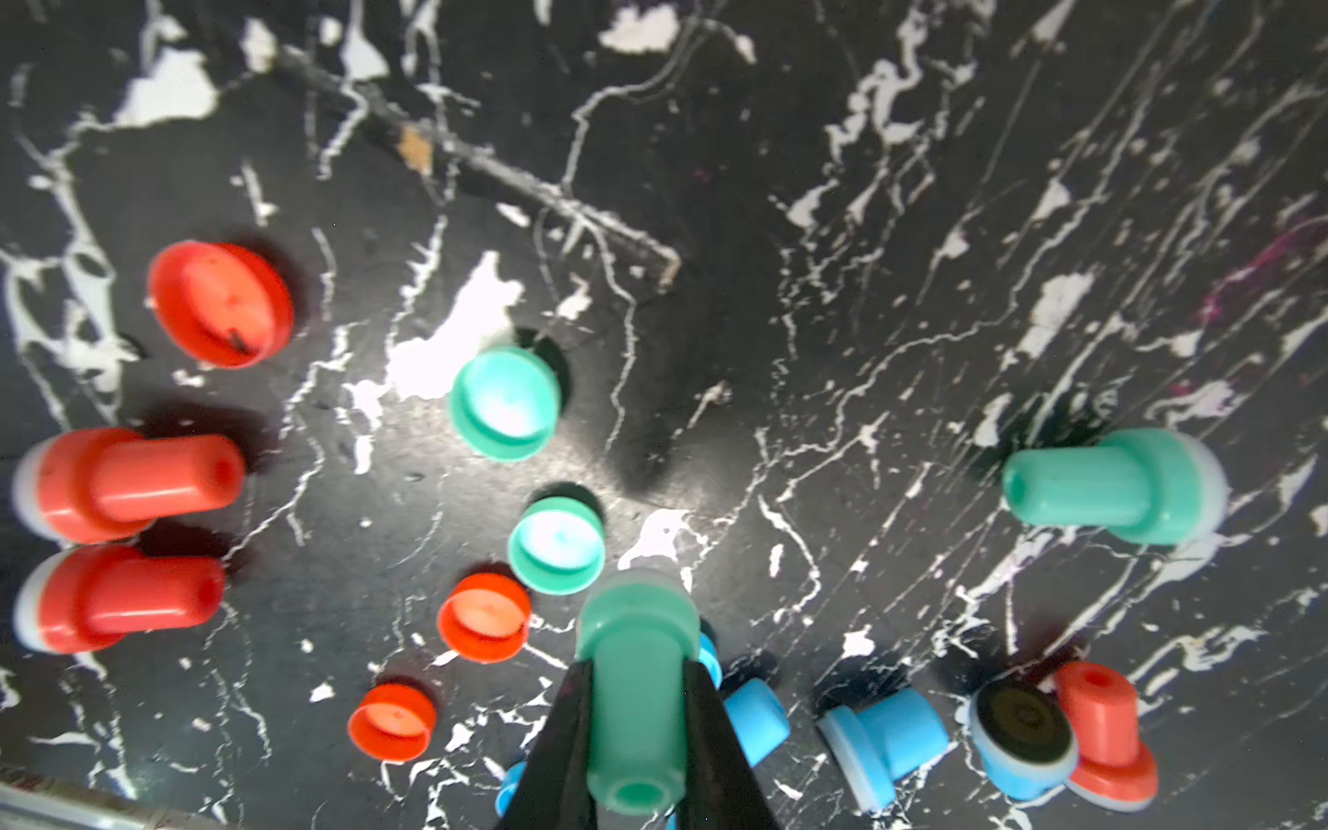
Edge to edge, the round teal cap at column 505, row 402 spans 2.6 cm.
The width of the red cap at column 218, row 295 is 2.9 cm.
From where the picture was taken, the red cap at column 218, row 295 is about 10.9 cm away.
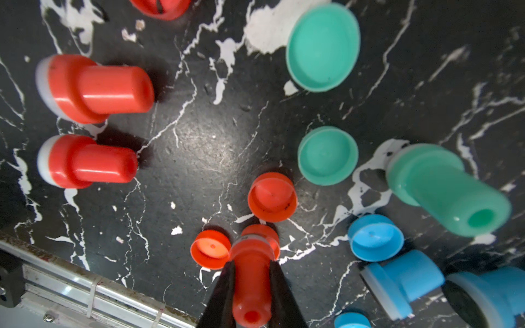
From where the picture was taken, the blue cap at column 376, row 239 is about 10.7 cm away.
